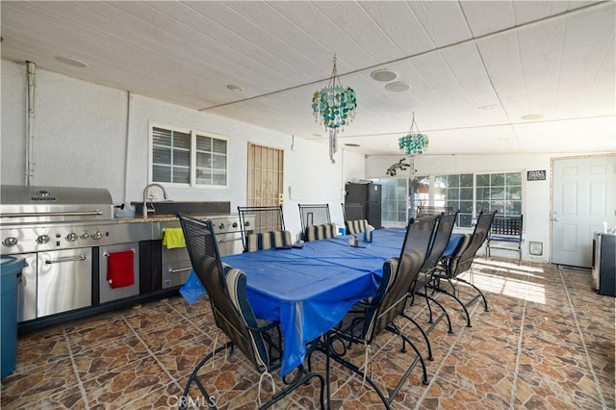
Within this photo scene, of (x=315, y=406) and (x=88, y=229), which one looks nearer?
(x=315, y=406)

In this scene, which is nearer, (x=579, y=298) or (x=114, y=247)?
(x=114, y=247)

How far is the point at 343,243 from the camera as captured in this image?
2.94m

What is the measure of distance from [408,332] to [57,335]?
10.7 feet

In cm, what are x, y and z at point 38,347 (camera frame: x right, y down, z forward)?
(-225, 119, 227)

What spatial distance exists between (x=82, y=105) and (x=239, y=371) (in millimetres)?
3363

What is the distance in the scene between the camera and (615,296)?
3699 mm

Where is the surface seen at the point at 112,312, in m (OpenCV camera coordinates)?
(-2.13, 1.17, 2.97)

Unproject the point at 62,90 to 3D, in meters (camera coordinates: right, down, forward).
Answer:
(-2.71, -1.26, 3.01)

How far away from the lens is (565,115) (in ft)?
11.3

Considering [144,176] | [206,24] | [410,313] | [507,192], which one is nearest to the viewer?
[206,24]

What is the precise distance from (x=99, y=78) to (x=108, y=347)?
2801 mm

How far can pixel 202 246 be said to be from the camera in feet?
4.69

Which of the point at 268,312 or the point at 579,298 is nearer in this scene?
the point at 268,312

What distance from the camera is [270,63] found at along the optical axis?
2561mm

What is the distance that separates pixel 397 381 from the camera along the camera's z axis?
1.92 m

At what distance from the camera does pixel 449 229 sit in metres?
2.75

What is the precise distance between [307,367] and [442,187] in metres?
6.13

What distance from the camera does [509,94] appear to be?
2.96 meters

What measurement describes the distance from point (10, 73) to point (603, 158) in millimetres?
8761

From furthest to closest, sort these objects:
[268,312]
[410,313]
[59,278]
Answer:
[410,313], [59,278], [268,312]

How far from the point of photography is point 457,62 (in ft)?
7.84

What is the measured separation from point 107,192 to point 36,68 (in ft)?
4.67
